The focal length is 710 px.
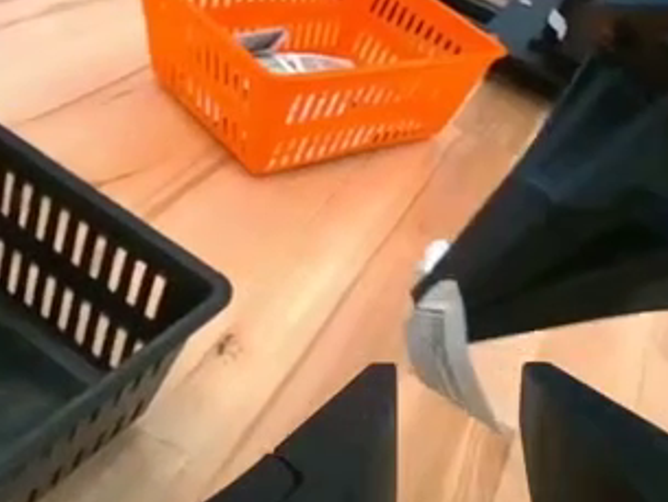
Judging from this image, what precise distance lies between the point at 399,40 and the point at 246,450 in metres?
0.28

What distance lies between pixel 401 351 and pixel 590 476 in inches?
7.68

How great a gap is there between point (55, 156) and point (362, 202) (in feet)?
0.43

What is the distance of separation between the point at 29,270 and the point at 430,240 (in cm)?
17.2

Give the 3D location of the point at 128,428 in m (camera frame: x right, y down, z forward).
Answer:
(-0.061, 0.053, 0.217)

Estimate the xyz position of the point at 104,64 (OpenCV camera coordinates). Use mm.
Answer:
(-113, -92, 365)

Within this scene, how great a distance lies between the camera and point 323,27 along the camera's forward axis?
0.43 meters

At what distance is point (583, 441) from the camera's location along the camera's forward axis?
7.7 centimetres

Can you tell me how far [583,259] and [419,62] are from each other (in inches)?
8.25

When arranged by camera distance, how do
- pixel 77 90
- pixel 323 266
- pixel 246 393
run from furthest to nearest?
pixel 77 90, pixel 323 266, pixel 246 393

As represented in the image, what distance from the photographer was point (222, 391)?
23.5cm

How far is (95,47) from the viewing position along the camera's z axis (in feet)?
1.24

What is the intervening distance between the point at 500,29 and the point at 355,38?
0.12 meters

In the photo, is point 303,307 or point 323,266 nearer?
point 303,307

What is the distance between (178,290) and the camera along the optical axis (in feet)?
0.64

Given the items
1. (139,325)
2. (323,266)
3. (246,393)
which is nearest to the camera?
(139,325)

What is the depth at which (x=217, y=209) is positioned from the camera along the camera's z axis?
304 millimetres

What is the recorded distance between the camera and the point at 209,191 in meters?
0.31

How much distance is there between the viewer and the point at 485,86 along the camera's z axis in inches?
18.73

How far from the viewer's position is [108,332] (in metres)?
0.21

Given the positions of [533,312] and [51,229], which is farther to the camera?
[51,229]

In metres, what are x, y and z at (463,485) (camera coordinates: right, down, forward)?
(0.043, 0.078, 0.230)

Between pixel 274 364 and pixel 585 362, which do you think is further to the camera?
pixel 585 362
